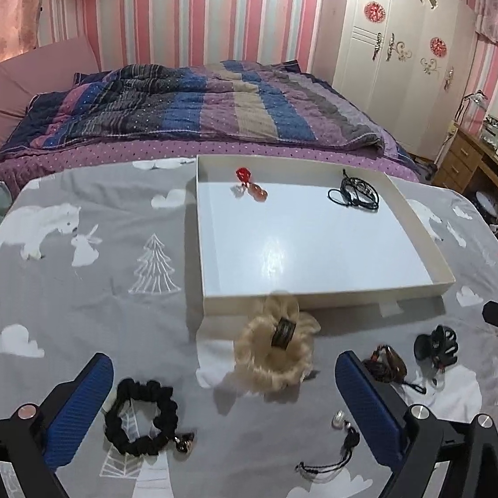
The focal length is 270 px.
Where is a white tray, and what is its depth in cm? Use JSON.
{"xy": [299, 243], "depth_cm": 32.0}
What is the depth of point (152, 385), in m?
0.20
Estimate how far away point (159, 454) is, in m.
0.18
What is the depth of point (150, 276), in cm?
28.0
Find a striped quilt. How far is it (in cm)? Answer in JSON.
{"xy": [231, 100], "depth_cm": 120.7}
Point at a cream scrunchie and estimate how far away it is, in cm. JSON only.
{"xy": [272, 369], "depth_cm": 22.3}
